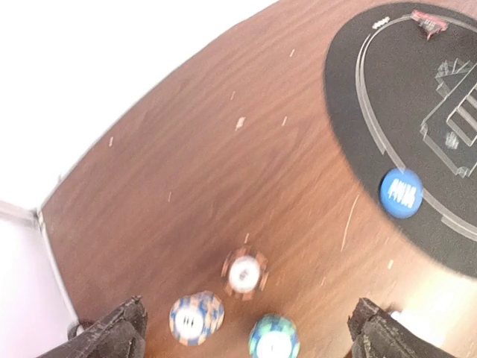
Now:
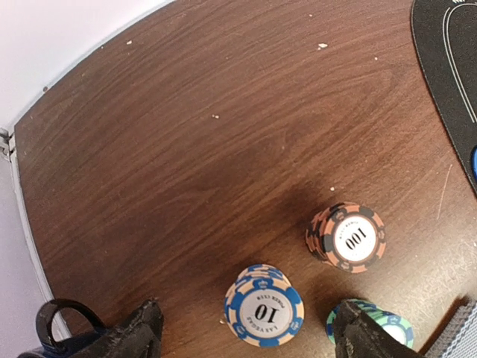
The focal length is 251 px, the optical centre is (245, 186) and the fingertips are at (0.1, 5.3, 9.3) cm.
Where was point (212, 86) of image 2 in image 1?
[165, 172]
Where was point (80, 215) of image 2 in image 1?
[93, 269]
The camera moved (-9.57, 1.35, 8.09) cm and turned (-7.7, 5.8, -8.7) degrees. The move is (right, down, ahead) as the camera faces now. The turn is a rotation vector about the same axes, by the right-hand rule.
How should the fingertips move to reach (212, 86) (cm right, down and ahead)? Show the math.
Same point in image 1: (165, 172)
Lens distortion: small
With the camera's turn undone = (165, 172) rotated by (7.7, -5.8, 8.7) degrees = (140, 122)
Disparity in x = 140 - 212 = -72 px
Pixels from centre = 140 - 245 = -105 px
Depth = (focal length * move right - pixels from centre * move ahead) / disparity = (251 * (-9.57) - (-105) * 8.09) / (-72) = (-2402.07 - (-849.45)) / (-72) = -1552.62 / (-72) = 21.6 cm
Right of the camera ~ -3.0 cm
Down from the camera ~ -9.1 cm
From the fingertips = (right, down, depth) - fingertips = (-3.0, -9.1, 21.6) - (0.1, 5.3, 9.3) = (-3.1, -14.4, 12.3) cm
Between the fingers? no
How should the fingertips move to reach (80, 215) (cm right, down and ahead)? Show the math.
Same point in image 1: (93, 269)
Lens distortion: too large to triangulate
Depth by eye ~ 19.9 cm
Right of the camera ~ -15.4 cm
Down from the camera ~ 2.7 cm
From the fingertips = (right, down, depth) - fingertips = (-15.4, 2.7, 19.9) - (0.1, 5.3, 9.3) = (-15.5, -2.6, 10.6) cm
Between the fingers? no
